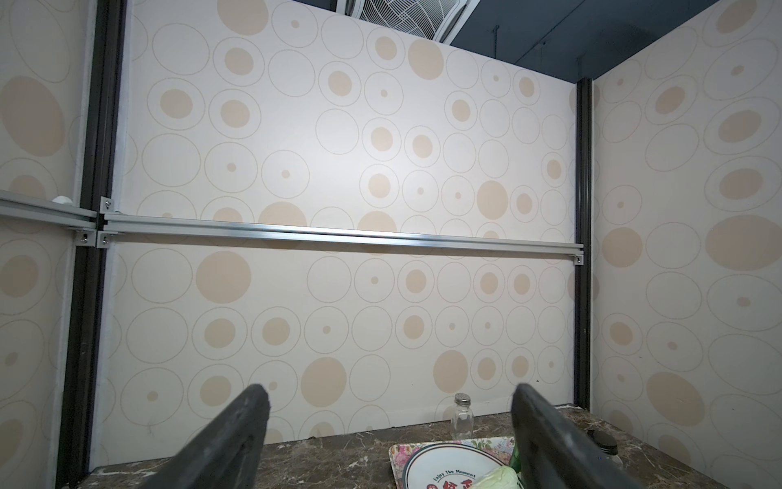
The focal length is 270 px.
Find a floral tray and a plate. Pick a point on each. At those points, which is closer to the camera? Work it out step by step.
Floral tray: at (498, 445), depth ≈ 57.4 cm
Plate: at (446, 465), depth ≈ 50.1 cm
Depths: 50.1 < 57.4
Closer to the camera: plate
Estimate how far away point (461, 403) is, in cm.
59.0
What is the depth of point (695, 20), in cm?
63.7
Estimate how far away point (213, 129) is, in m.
0.594
